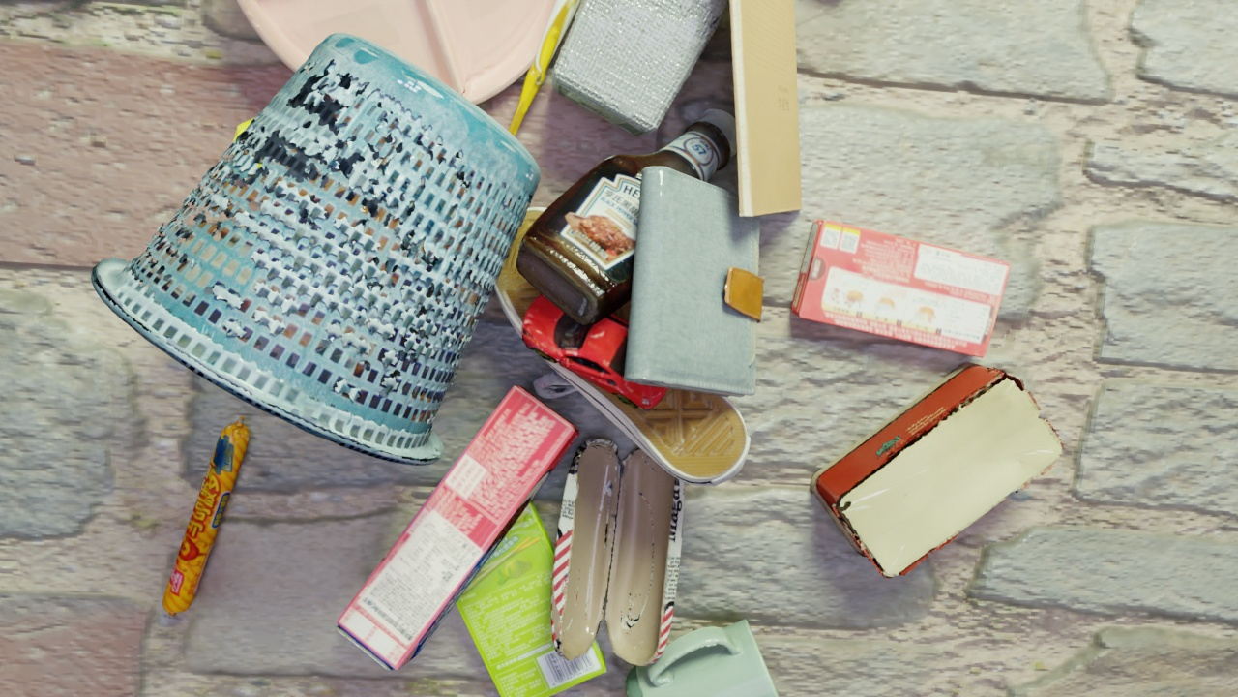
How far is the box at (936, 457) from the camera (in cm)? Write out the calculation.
Edges: (845, 535), (1033, 396)
True span ≈ 17.7 cm
Apparent span = √((1033 - 845)² + (535 - 396)²) = 234 px
Focal length ≈ 890 px
Depth = focal length × true span / apparent span = 890 × 17.7 / 234 = 67.3 cm
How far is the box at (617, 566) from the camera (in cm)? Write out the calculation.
Edges: (602, 438), (577, 658)
True span ≈ 16.2 cm
Apparent span = √((602 - 577)² + (658 - 438)²) = 221 px
Depth = focal length × true span / apparent span = 890 × 16.2 / 221 = 65.2 cm
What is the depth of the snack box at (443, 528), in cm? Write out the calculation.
Edges: (547, 406), (364, 652)
True span ≈ 21.8 cm
Apparent span = √((547 - 364)² + (652 - 406)²) = 307 px
Depth = focal length × true span / apparent span = 890 × 21.8 / 307 = 63.2 cm
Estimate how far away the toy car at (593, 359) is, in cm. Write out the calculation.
Edges: (525, 311), (667, 389)
True span ≈ 10.5 cm
Apparent span = √((667 - 525)² + (389 - 311)²) = 162 px
Depth = focal length × true span / apparent span = 890 × 10.5 / 162 = 57.7 cm
